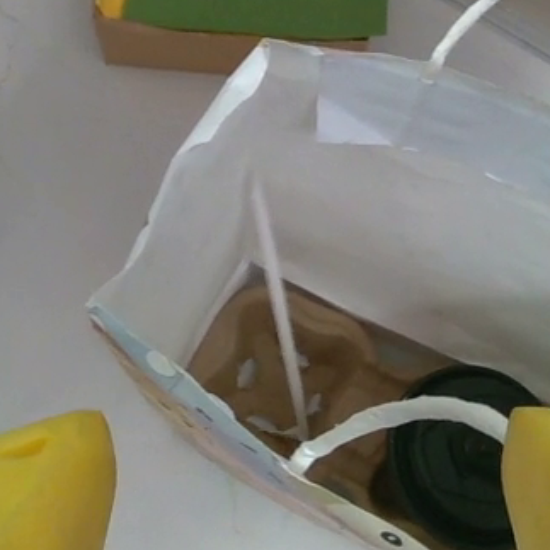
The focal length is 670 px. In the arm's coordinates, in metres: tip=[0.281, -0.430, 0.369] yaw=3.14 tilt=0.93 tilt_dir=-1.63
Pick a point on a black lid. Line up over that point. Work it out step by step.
Black lid: pixel (445, 464)
Where the gripper would land: (283, 488)
Gap right in the image ~ 0.084 m
Gap up in the image ~ 0.021 m
Image right, in the arm's axes = (cos(yaw), sin(yaw)) = (cos(3.14), sin(3.14)) = (-1.000, 0.002)
Image up, in the arm's axes = (-sin(yaw), cos(yaw)) = (-0.002, -1.000)
Move = gap right * image right + gap up * image up = 0.084 * (-1.000, 0.002) + 0.021 * (-0.002, -1.000) = (-0.084, -0.021) m
New position = tip + move = (0.281, -0.430) + (-0.084, -0.021) = (0.197, -0.451) m
Length of the move = sqrt((-0.084)**2 + (-0.021)**2) = 0.087 m
Lined up to begin with (within 0.02 m)? 0.087 >= 0.02, so no
